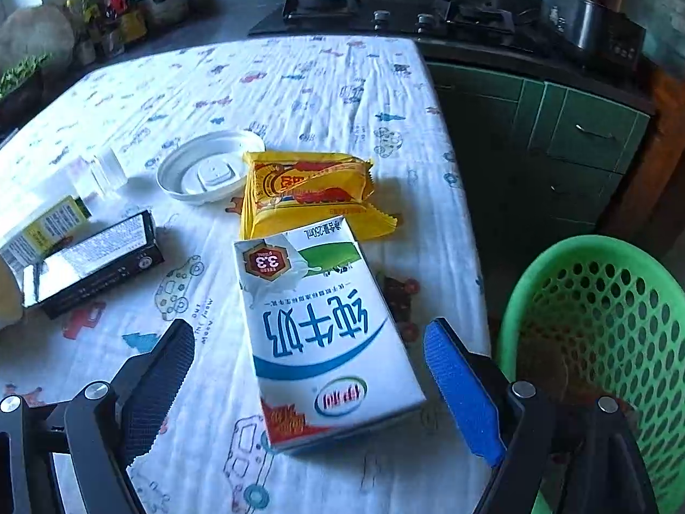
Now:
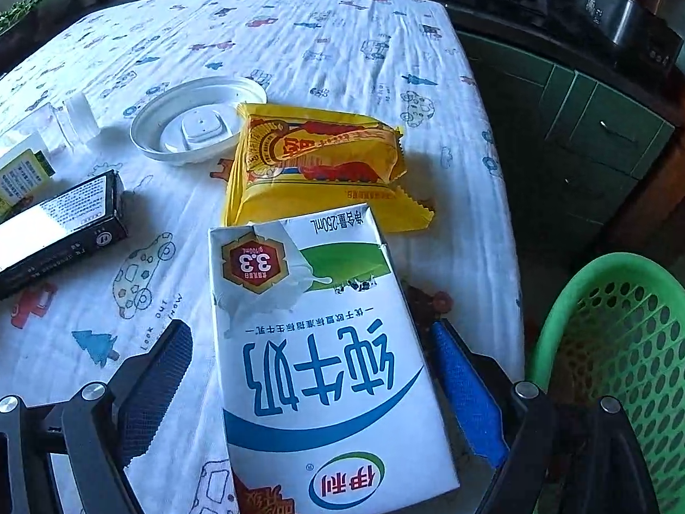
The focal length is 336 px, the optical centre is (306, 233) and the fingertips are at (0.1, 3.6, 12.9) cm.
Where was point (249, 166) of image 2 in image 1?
[256, 198]
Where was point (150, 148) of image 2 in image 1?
[174, 191]
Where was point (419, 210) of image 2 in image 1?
[384, 218]
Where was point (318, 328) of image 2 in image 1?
[314, 299]
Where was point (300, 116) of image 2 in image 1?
[292, 158]
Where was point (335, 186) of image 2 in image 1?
[320, 207]
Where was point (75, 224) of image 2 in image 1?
[120, 252]
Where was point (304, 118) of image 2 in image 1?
[295, 160]
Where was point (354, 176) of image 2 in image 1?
[334, 198]
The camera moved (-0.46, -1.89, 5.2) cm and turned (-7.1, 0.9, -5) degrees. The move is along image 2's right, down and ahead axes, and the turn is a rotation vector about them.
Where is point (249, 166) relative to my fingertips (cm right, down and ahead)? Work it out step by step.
Same point in image 1: (256, 198)
Lens distortion: too large to triangulate
Depth by eye ≈ 15.2 cm
Right of the camera = (x − centre x) × depth / focal length = (249 − 306) × 15.2 / 336 = -2.6 cm
Down from the camera = (y − centre y) × depth / focal length = (166 − 233) × 15.2 / 336 = -3.0 cm
Offset = (right, down, depth) − fingertips = (-2.6, -3.0, 15.2) − (0.1, 3.6, 12.9) = (-2.7, -6.6, 2.3) cm
Between the fingers? no
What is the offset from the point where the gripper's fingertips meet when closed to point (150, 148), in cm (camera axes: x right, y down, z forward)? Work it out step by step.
Same point in image 1: (174, 191)
Lens distortion: too large to triangulate
Depth by eye ≈ 19.9 cm
Right of the camera ≈ -10.3 cm
Down from the camera ≈ -5.6 cm
Offset = (right, down, depth) − fingertips = (-10.3, -5.6, 19.9) − (0.1, 3.6, 12.9) = (-10.4, -9.2, 7.0) cm
Between the fingers? no
